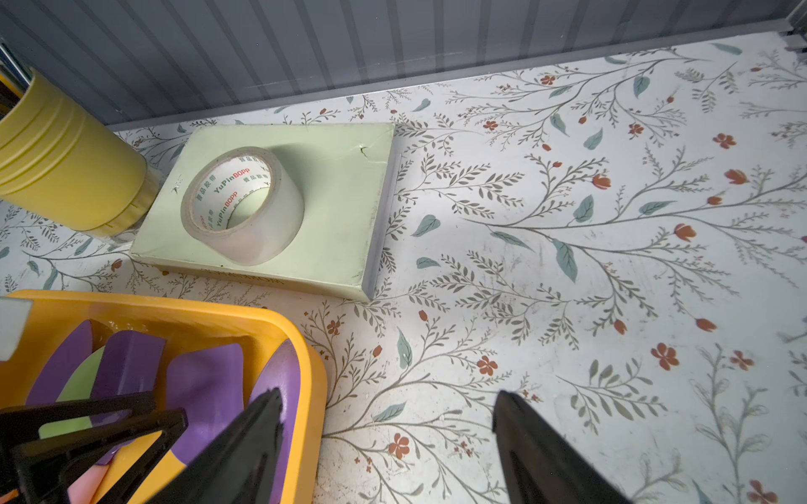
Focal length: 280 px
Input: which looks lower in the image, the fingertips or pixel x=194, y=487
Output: Pixel x=194, y=487
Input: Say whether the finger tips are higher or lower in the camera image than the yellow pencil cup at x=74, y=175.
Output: Lower
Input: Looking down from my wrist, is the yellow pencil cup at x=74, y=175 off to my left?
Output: Yes
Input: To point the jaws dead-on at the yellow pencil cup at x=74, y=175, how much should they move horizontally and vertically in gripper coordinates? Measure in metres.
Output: 0.314 m to the left, 0.023 m up
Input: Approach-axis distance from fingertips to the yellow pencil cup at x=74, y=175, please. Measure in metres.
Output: Approximately 0.212 m
